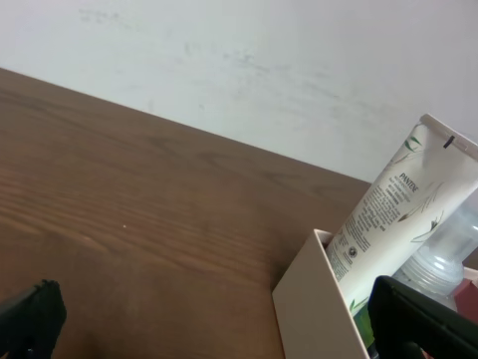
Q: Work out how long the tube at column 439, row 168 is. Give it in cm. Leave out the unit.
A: 12.6
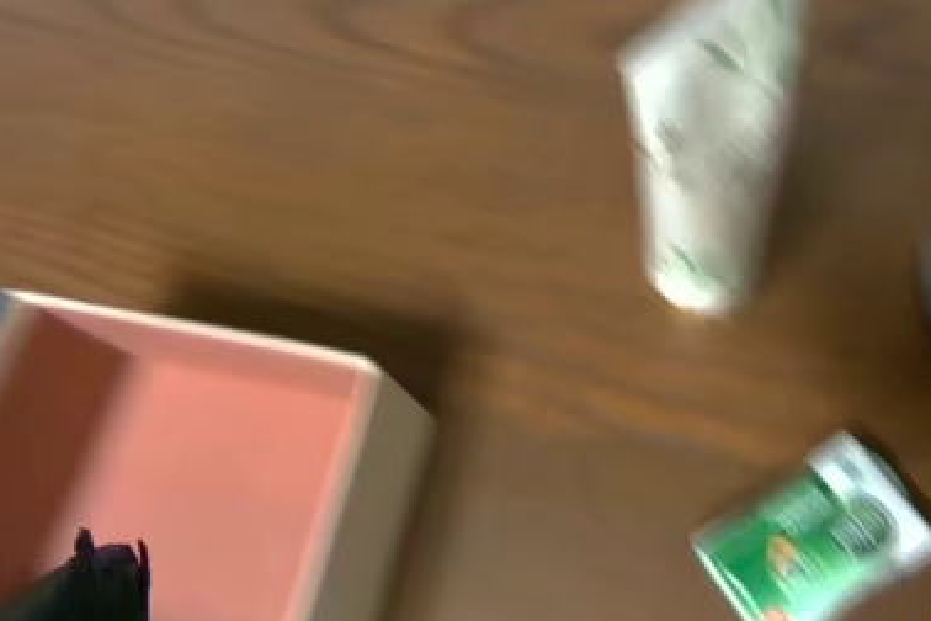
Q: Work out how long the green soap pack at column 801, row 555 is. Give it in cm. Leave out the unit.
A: 8.8
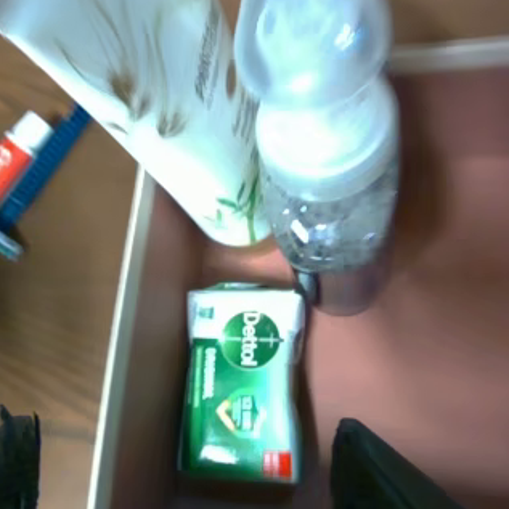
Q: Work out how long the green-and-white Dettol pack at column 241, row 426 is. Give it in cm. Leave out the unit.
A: 8.8
